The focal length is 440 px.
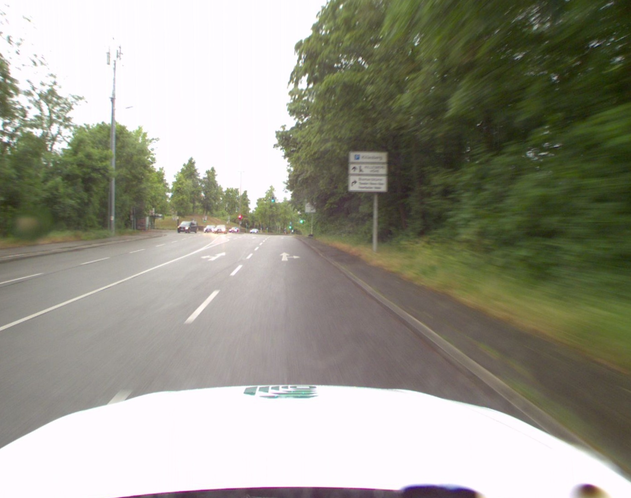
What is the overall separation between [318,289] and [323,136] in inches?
347

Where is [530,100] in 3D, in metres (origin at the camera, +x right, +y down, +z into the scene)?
(3.70, -2.60, 8.00)

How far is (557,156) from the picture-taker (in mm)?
7026

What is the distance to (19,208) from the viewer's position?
2439 centimetres

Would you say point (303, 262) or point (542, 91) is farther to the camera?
point (303, 262)

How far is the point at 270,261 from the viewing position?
17123 mm

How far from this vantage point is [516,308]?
21.4 ft

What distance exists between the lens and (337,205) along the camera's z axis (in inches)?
1498

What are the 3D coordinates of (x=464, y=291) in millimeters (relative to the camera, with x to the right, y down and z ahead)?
(2615, 730, 8348)

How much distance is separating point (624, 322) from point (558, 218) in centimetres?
280

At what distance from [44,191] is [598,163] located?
3381cm

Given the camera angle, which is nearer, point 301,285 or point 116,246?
point 301,285

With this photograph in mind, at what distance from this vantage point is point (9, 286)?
33.0 feet

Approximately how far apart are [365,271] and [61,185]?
88.4 feet

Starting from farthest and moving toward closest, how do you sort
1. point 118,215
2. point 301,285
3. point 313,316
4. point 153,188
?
point 153,188, point 118,215, point 301,285, point 313,316

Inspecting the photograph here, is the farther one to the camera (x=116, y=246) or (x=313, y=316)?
(x=116, y=246)

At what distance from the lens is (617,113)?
17.6 ft

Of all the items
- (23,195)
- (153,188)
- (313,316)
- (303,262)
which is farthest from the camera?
(153,188)

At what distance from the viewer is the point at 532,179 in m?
7.19

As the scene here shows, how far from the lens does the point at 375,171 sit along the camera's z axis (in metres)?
17.8

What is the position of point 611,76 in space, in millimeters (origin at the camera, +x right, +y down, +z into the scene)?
(3890, -2283, 6169)

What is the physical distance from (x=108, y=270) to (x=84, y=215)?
921 inches

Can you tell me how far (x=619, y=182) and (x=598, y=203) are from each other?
371mm
